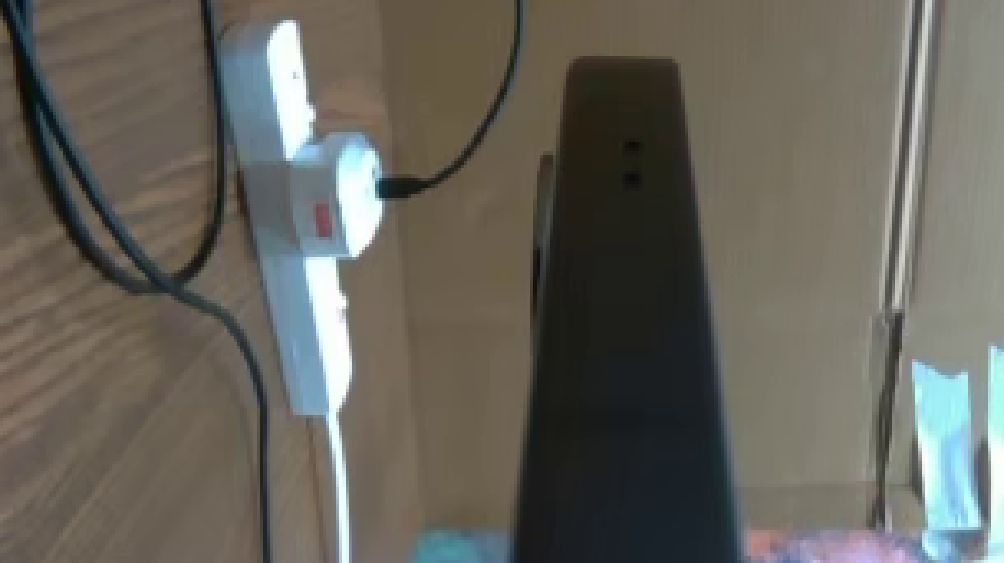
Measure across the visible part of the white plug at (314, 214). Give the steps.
Actual size ~ 6.4 cm
Opposite edges: (250, 227), (379, 201)
Size in pixels = sqrt((379 - 250)**2 + (227 - 201)**2) = 132 px
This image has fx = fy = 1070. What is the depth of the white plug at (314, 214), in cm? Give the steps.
Distance from the camera = focal length * actual size / size in pixels = 1070 * 6.4 / 132 = 51.9 cm
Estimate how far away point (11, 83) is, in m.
0.307
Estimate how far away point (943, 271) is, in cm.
96.3
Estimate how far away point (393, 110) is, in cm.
90.1
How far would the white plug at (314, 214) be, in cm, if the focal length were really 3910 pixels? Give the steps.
Distance from the camera = focal length * actual size / size in pixels = 3910 * 6.4 / 132 = 189.6 cm
